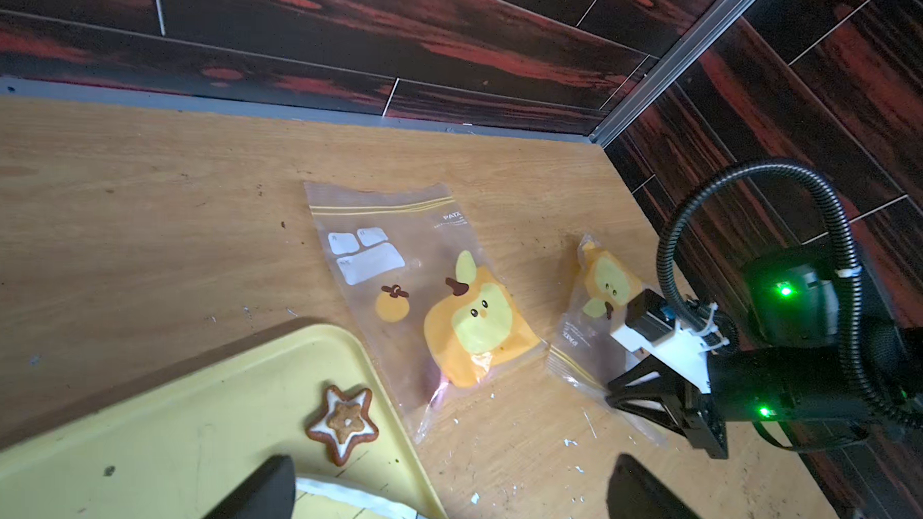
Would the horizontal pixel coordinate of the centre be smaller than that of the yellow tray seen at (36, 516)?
no
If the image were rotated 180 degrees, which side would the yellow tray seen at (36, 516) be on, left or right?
right
